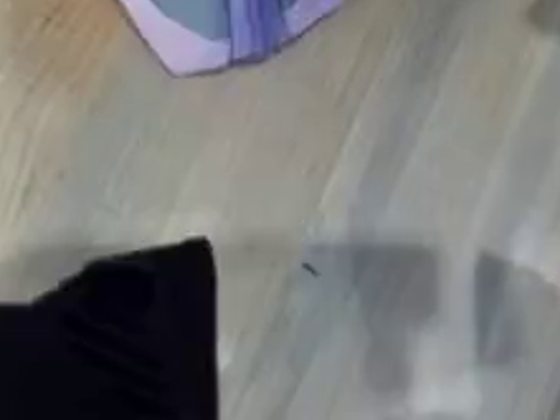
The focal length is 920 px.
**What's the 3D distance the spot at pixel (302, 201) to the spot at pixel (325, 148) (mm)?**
Approximately 21 millimeters.

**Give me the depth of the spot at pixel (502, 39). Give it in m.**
Approximately 0.344 meters.

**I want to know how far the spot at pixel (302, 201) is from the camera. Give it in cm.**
Approximately 32.5 centimeters.

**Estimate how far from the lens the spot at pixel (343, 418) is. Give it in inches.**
Approximately 12.4 inches.

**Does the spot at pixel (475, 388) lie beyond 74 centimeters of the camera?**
Nope.

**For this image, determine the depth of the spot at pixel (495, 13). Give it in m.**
Approximately 0.345 meters.

